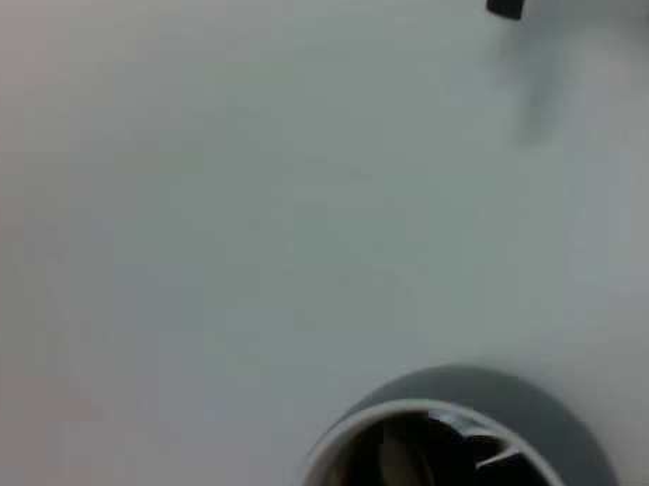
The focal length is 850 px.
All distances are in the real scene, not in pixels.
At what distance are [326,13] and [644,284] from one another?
0.499 feet

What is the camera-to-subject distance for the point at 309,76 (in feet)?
1.081

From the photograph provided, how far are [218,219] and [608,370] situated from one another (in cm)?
15.0

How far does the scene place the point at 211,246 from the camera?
0.333 m

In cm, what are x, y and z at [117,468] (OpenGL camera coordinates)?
(-8.3, -9.0, -34.3)

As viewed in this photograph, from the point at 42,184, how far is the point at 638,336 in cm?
24.3

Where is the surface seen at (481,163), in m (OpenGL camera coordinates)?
(0.055, 0.028, -0.306)

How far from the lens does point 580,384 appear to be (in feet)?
0.949

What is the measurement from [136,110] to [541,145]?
16.2 centimetres

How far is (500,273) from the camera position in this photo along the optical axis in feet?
0.982

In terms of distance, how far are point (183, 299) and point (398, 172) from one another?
0.099 meters

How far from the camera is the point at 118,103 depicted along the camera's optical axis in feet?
1.160

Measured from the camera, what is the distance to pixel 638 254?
28.8 cm

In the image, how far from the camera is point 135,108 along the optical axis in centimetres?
35.0

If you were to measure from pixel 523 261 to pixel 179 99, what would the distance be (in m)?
0.150

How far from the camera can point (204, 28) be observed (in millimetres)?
346

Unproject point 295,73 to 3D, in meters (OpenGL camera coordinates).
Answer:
(-0.011, 0.066, -0.331)

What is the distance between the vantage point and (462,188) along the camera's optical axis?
306 millimetres
